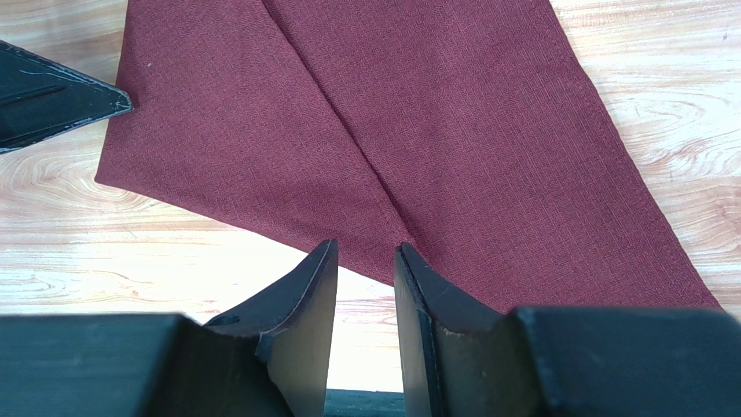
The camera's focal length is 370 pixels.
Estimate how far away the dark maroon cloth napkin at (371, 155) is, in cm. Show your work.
Physical span ≈ 35.9 cm
Endpoints: (102, 155), (628, 155)
Apparent span = 628 - 102 = 526 px
Distance from the camera = focal length × physical span / apparent span = 370 × 35.9 / 526 = 25.3 cm
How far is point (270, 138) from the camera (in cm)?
25.5
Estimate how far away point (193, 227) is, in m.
0.28
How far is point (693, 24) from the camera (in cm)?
19.6
